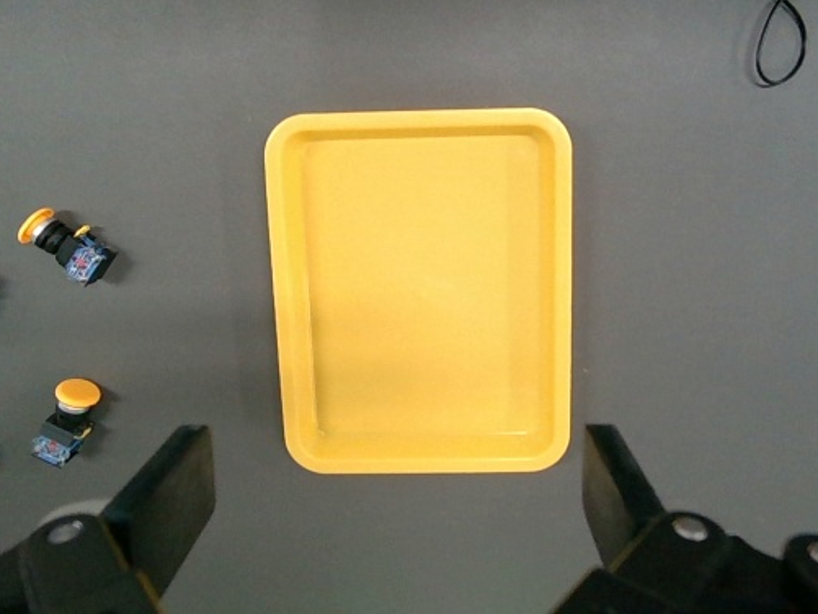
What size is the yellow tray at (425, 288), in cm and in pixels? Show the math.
Physical span ≈ 33.5 cm
Edge pixels: (418, 111), (421, 471)
Span in the image = sqrt((421 - 418)^2 + (471 - 111)^2) = 360 px
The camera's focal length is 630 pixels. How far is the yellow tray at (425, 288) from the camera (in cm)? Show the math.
Distance = focal length * physical span / span in the image = 630 * 33.5 / 360 = 58.6 cm
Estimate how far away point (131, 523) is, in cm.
11.4
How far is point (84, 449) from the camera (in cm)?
63.5
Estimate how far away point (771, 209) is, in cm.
56.9
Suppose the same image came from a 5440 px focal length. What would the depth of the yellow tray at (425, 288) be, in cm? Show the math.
Distance = focal length * physical span / span in the image = 5440 * 33.5 / 360 = 506.2 cm
